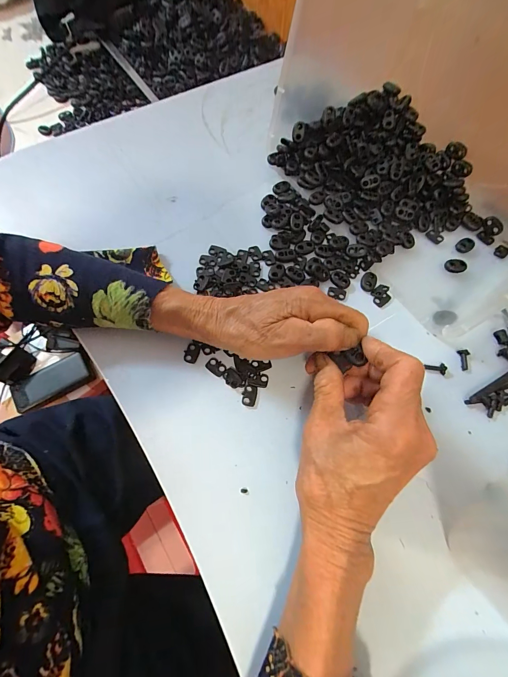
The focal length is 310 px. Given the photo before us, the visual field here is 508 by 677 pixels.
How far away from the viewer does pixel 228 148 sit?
1.293 ft

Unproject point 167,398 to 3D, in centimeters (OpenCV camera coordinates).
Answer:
(-7.5, 5.3, 27.2)

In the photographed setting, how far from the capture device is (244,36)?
485 millimetres

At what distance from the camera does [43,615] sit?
24.3cm

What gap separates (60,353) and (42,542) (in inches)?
20.56

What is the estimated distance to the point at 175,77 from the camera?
0.478 metres

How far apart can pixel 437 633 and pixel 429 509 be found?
7.4cm

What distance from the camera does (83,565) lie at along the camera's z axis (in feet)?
1.041

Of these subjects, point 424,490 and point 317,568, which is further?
point 424,490

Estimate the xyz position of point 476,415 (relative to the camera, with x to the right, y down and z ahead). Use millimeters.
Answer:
(191, 66, 270)

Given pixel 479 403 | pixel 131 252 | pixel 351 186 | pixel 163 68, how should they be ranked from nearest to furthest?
pixel 479 403, pixel 131 252, pixel 351 186, pixel 163 68

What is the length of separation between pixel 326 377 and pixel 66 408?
0.339m

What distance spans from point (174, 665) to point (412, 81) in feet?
2.222

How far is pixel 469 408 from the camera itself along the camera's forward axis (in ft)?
0.895

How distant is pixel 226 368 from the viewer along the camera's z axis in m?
0.285

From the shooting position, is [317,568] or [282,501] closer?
[317,568]

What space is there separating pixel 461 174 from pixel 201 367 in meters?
0.349

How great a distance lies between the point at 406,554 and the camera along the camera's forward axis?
22.9 centimetres

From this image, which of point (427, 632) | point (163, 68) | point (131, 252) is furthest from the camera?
point (163, 68)

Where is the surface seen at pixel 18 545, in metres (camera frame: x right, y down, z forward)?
(-0.191, 0.168, 0.255)

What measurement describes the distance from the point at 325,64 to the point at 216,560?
521 mm

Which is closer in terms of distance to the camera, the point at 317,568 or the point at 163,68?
the point at 317,568

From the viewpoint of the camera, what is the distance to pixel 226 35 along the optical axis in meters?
0.489
